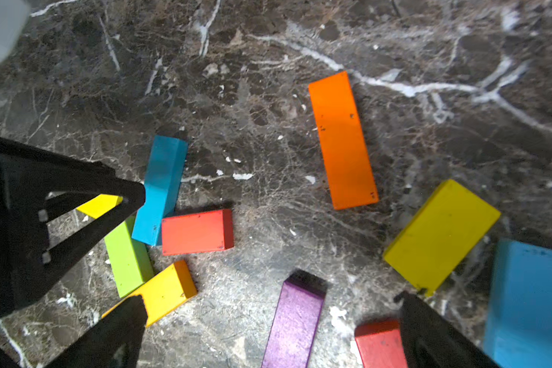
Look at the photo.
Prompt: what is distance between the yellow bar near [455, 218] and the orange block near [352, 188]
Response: 0.058 metres.

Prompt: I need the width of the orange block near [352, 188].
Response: 0.029 metres.

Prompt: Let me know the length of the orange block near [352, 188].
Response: 0.088 metres.

